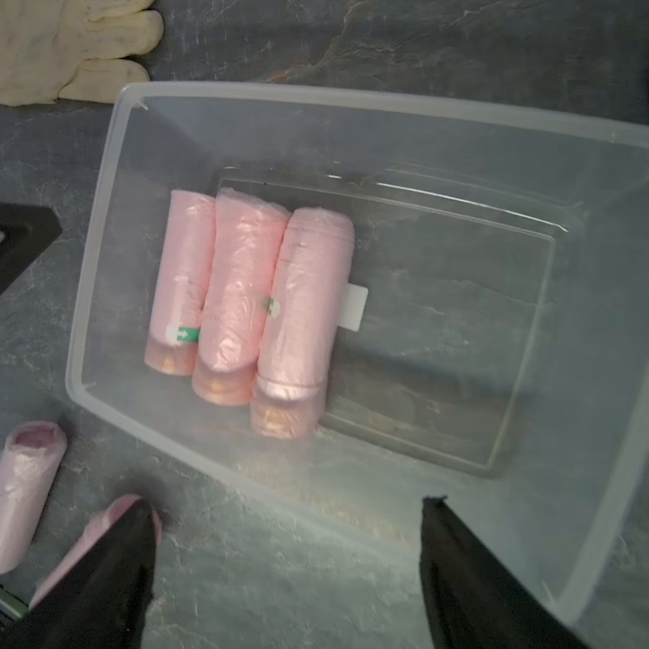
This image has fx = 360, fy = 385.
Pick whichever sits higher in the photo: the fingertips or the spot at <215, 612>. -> The fingertips
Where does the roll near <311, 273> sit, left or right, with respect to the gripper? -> Right
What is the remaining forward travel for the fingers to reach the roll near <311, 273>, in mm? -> 143 mm
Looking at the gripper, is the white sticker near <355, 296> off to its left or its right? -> Right
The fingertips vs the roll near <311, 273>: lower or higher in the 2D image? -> Lower
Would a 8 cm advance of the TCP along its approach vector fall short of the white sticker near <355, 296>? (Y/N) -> Y
